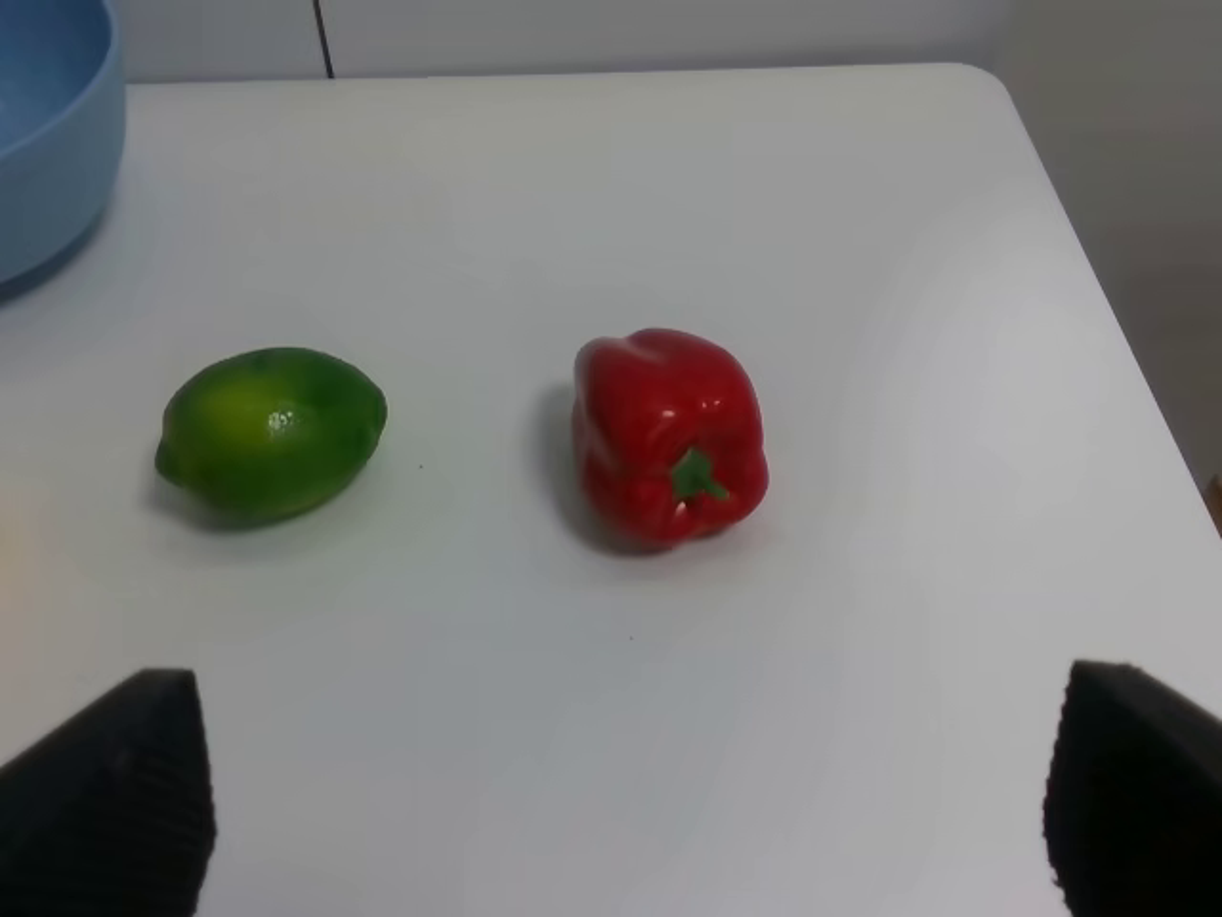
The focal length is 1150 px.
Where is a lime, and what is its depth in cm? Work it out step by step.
Position in the image: (270, 434)
Edge pixels: (200, 505), (338, 357)
Apparent span = √((338 - 200)² + (505 - 357)²) = 202 px
Actual span ≈ 7.5 cm
Depth = focal length · actual span / apparent span = 1150 · 7.5 / 202 = 42.7 cm
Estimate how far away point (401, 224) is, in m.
0.566
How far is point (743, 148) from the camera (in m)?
0.613
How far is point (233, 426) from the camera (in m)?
0.415
